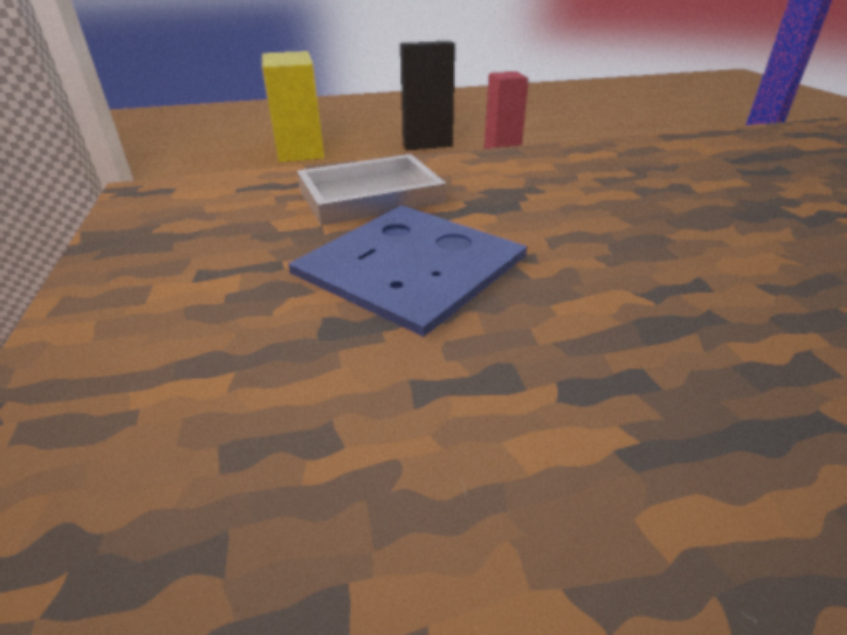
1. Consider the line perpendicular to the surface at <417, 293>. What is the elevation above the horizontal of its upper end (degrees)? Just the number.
90
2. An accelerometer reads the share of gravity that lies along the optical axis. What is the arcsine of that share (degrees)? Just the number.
36
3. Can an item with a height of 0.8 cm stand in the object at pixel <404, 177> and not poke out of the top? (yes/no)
Yes.
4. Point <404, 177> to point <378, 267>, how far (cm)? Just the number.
21.3
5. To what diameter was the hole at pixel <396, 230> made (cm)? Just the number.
2.8
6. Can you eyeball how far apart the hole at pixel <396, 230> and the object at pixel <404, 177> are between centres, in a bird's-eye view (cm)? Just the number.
11.2
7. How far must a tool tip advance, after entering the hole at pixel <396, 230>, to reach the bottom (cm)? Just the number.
0.5
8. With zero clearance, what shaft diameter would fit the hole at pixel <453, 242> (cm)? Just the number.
3.4
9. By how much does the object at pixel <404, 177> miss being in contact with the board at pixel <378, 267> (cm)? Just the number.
0.7
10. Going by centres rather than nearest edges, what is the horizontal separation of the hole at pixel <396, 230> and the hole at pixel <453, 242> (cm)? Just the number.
6.1
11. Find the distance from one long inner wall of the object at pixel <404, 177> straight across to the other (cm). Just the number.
8.6
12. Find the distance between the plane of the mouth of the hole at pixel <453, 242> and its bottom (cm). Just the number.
0.3
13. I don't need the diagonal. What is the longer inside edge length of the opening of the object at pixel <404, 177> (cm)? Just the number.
12.4
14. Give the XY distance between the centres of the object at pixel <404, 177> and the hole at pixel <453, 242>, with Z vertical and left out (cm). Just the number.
15.9
